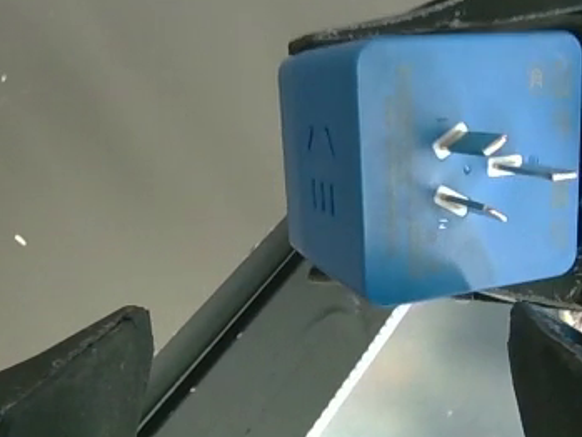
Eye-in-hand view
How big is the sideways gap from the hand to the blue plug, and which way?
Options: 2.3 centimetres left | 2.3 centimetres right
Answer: 2.3 centimetres right
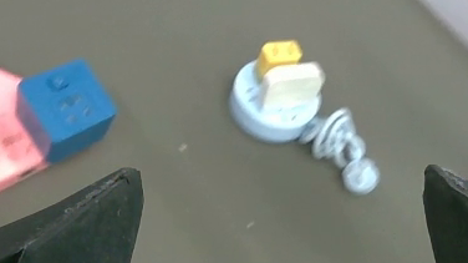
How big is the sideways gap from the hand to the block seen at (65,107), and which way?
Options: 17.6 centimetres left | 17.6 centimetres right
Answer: 17.6 centimetres left
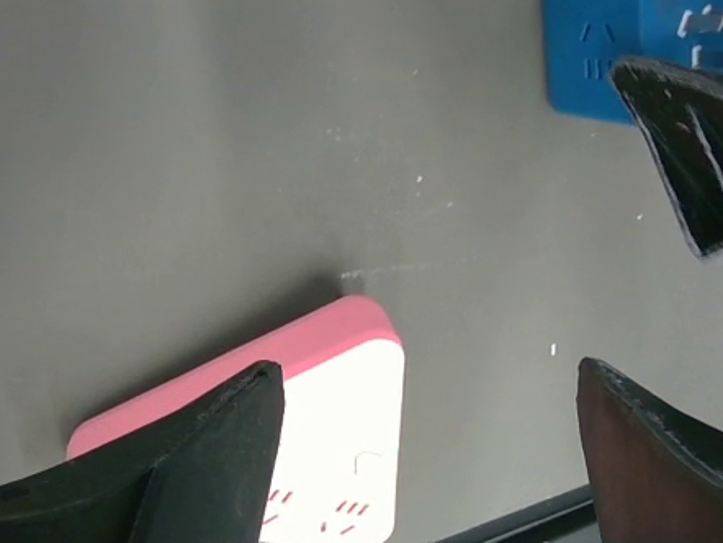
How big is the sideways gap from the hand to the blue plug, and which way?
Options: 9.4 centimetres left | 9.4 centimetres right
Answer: 9.4 centimetres right
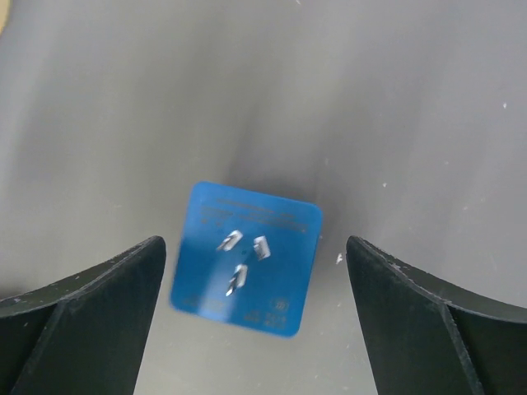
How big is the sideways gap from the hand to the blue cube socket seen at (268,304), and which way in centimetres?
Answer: 0.6 centimetres right.
